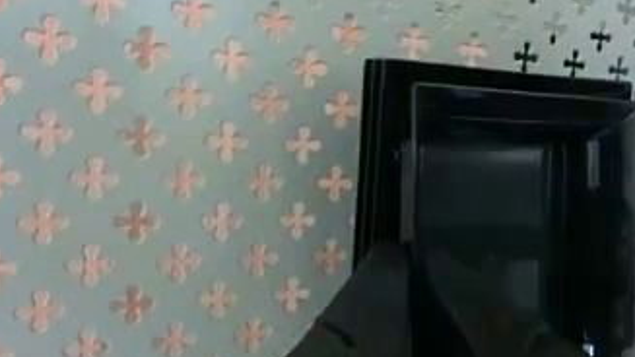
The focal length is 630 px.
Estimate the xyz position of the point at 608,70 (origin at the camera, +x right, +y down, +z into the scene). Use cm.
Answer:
(7.6, -2.8, 15.8)

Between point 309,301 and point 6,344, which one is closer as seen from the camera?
point 6,344

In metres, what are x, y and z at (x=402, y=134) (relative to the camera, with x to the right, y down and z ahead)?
(0.016, -0.008, 0.114)

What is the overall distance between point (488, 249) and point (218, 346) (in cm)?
5.7

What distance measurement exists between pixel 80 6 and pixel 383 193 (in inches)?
2.40

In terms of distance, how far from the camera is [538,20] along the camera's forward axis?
0.482 ft

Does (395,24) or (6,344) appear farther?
(395,24)

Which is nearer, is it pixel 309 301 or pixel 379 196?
pixel 379 196

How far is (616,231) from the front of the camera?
12.4cm

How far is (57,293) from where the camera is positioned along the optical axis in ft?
0.372

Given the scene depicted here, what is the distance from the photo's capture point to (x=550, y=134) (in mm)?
128

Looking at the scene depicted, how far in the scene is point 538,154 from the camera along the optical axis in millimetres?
130

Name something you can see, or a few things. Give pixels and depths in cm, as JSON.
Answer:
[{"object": "square black dish", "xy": [515, 229], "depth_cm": 12.9}]

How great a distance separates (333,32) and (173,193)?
0.146ft

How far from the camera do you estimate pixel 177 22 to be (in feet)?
0.378

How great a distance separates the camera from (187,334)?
0.123 metres

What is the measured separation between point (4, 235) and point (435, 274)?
0.072 meters

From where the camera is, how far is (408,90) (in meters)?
0.115
